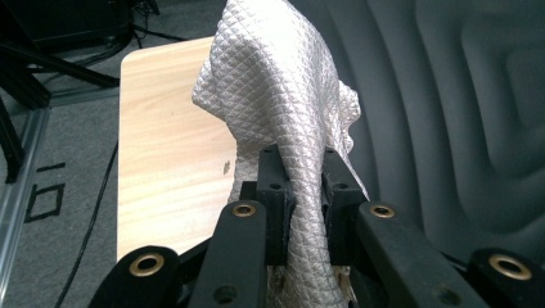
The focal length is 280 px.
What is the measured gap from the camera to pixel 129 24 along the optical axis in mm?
1358

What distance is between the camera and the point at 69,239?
86.8 cm

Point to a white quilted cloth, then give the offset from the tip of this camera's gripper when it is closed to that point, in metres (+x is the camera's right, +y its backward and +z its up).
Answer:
(283, 115), offset (-0.007, 0.020, 0.019)

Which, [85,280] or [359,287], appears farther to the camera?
[85,280]

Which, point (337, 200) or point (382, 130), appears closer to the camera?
point (337, 200)

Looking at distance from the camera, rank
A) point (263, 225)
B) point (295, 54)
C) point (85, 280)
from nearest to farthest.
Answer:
point (263, 225) < point (295, 54) < point (85, 280)

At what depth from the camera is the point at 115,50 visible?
132.5 cm

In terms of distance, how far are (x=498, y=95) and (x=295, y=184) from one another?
35.7 centimetres

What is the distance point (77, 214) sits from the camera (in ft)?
2.98

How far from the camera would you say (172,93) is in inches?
13.58

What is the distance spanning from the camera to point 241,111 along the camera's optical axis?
0.12 metres

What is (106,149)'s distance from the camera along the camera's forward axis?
1.04 m

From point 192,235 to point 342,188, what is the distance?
20.3cm

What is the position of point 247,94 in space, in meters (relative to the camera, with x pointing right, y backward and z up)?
(-0.010, -0.115, 0.024)

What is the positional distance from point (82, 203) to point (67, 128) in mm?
360

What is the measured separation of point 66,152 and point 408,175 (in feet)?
3.89

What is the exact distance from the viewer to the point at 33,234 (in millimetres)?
878

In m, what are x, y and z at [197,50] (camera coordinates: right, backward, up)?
(-0.103, -0.387, 0.144)
